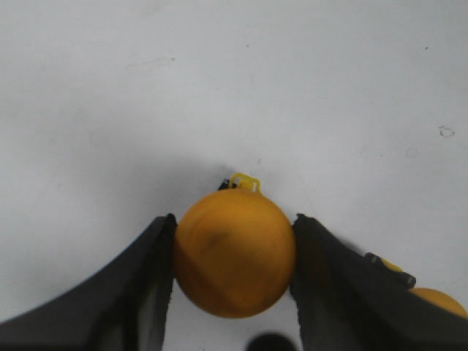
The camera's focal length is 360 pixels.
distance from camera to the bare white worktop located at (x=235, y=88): 18.8 centimetres
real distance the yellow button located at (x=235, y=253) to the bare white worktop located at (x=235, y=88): 10.2 centimetres
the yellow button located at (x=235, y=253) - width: 4.1 centimetres
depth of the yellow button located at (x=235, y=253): 11.0 centimetres
